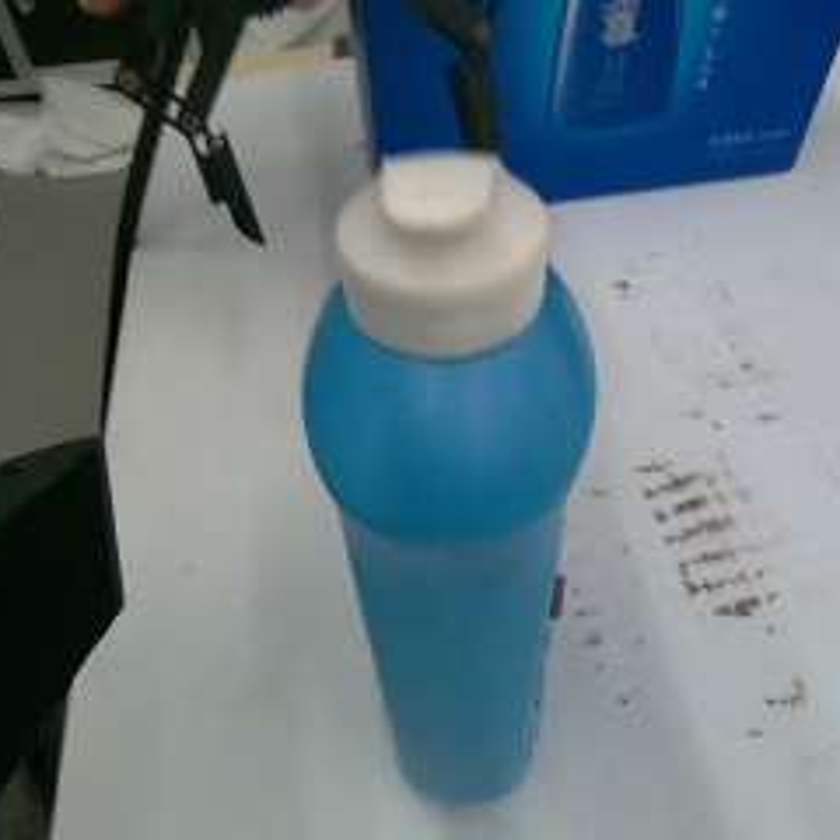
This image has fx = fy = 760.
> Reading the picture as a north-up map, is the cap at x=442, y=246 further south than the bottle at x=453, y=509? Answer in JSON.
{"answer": "no"}
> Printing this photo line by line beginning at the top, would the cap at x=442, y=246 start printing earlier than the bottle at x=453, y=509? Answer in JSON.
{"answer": "yes"}
